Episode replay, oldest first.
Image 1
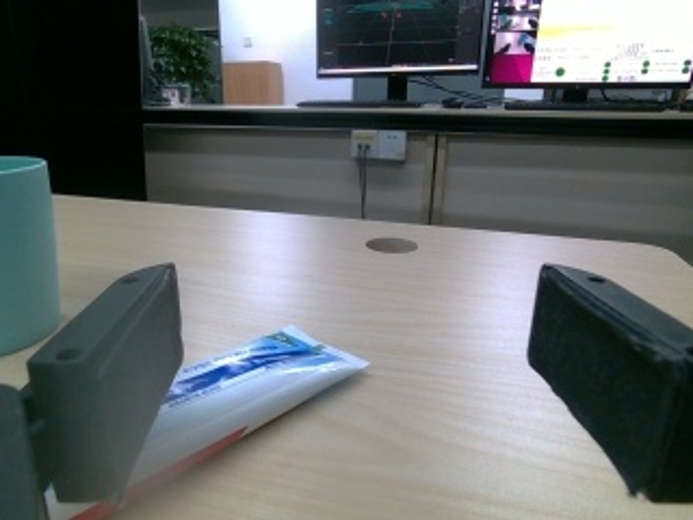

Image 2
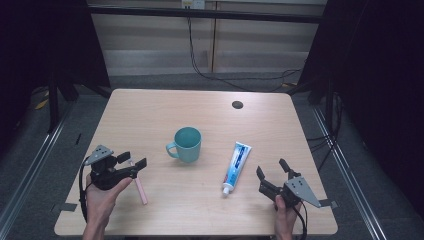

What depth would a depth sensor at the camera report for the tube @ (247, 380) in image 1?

Approx. 19.6 centimeters

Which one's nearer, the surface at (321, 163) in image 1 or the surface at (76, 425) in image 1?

The surface at (76, 425) in image 1

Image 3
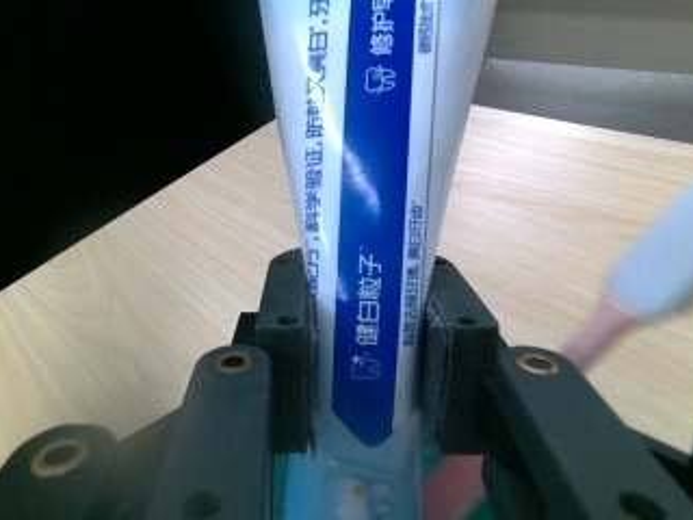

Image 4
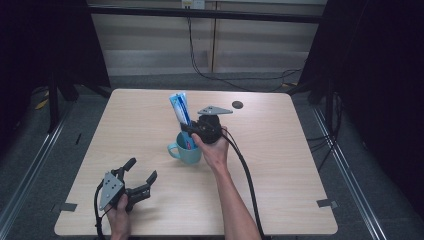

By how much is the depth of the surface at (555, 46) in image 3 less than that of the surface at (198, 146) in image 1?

32.5 centimeters

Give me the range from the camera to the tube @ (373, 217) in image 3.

Approx. 8.0 centimeters

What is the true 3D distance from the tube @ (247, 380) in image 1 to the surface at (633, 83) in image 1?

Approx. 167.7 centimeters

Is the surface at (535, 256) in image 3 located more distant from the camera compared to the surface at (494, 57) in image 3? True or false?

False

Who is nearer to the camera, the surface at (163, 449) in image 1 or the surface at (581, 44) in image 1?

The surface at (163, 449) in image 1

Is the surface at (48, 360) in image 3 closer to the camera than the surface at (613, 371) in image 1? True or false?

False

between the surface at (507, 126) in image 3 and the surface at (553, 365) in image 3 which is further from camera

The surface at (507, 126) in image 3

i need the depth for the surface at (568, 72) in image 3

Approx. 131.2 centimeters

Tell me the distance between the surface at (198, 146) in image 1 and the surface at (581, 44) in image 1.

Approx. 127.3 centimeters

